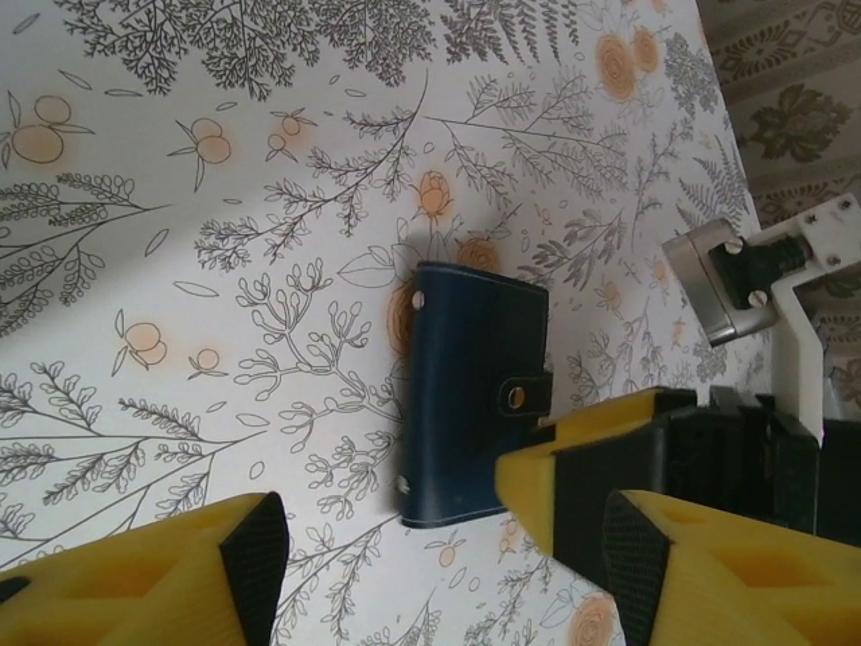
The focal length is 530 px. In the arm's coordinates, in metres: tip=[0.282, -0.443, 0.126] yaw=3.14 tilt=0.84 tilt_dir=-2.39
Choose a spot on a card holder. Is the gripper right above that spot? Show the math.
Card holder: at (479, 382)
Where the gripper would land: (247, 449)
Offset right in the picture ≈ 0.091 m
Offset up in the picture ≈ 0.019 m
Picture right, in the arm's axes = (cos(yaw), sin(yaw)) = (cos(3.14), sin(3.14)) = (-1.000, 0.002)
Picture up, in the arm's axes = (-sin(yaw), cos(yaw)) = (-0.002, -1.000)
Move = offset right × picture right + offset up × picture up = 0.091 × (-1.000, 0.002) + 0.019 × (-0.002, -1.000) = (-0.091, -0.019) m
Goal = tip + move = (0.282, -0.443) + (-0.091, -0.019) = (0.191, -0.462) m
Length of the move = √((-0.091)² + (-0.019)²) = 0.093 m
Lined up (within 0.02 m)? 0.093 ≥ 0.02, so no
